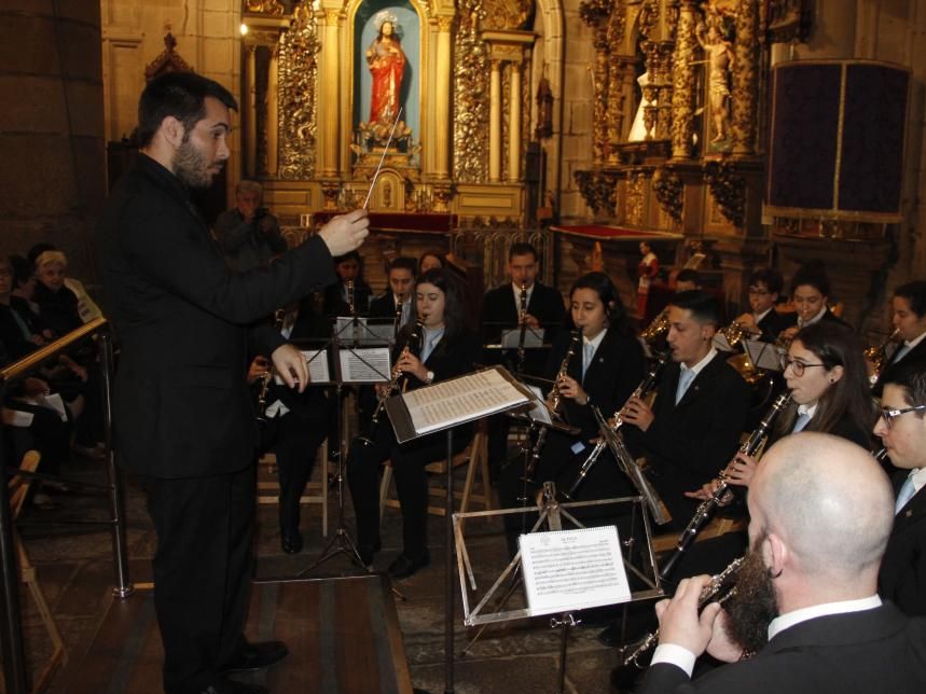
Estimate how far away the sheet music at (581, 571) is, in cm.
256.1
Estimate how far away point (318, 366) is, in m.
4.72
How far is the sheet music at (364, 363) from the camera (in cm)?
467.2
